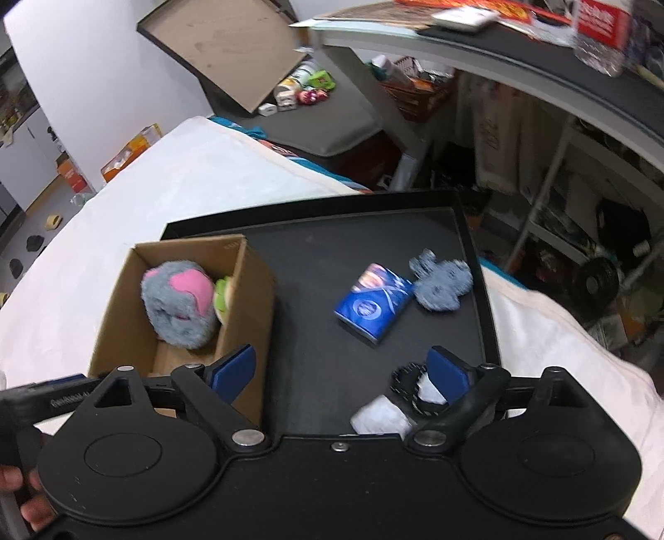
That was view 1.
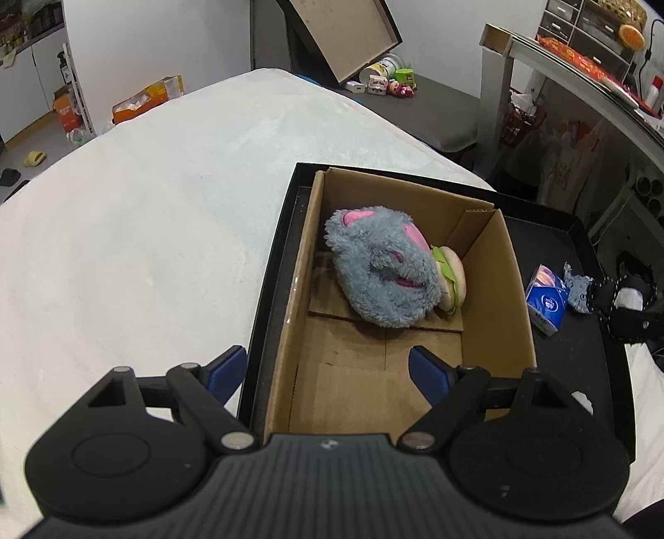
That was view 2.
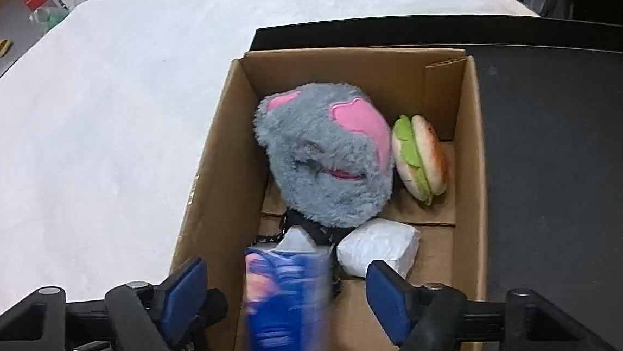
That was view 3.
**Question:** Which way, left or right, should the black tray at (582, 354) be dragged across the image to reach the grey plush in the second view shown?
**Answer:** left

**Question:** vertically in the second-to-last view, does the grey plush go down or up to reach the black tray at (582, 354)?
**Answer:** down

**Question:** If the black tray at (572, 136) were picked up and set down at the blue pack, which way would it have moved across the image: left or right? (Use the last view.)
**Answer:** left

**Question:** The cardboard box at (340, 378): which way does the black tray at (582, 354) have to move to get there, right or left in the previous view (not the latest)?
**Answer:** left

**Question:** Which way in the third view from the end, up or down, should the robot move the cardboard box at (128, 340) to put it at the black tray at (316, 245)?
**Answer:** up

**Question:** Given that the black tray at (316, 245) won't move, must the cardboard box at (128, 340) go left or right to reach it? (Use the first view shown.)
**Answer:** right

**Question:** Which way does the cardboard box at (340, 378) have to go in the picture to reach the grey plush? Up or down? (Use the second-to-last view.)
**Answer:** up

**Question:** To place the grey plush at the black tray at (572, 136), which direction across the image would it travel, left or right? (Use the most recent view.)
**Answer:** right

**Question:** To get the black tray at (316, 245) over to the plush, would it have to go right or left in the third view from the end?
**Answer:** left

